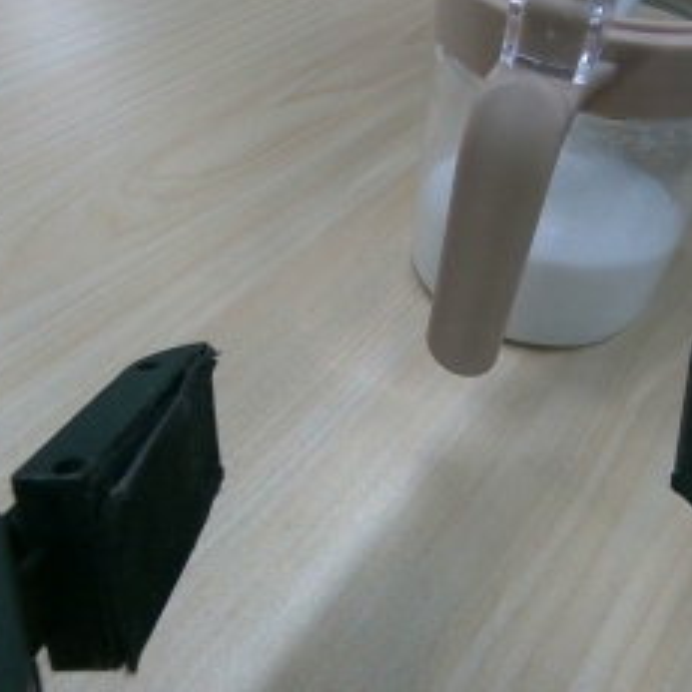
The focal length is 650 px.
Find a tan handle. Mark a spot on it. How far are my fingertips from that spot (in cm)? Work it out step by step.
Where the fingertips would meet: at (454, 376), depth ≈ 11.4 cm
Tan handle: at (528, 103), depth ≈ 11.4 cm
Forward = object depth - fingertip depth = 11.4 - 11.4 = 0.0 cm
Right of the fingertips ≈ 1.3 cm
Down from the fingertips ≈ -4.8 cm
Total distance = sqrt(forward^2 + right^2 + down^2) = sqrt(0.0^2 + 1.3^2 + (-4.8)^2) = 5.0 cm
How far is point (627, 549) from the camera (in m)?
0.15
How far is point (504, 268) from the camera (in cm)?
13.3
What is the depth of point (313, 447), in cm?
16.5
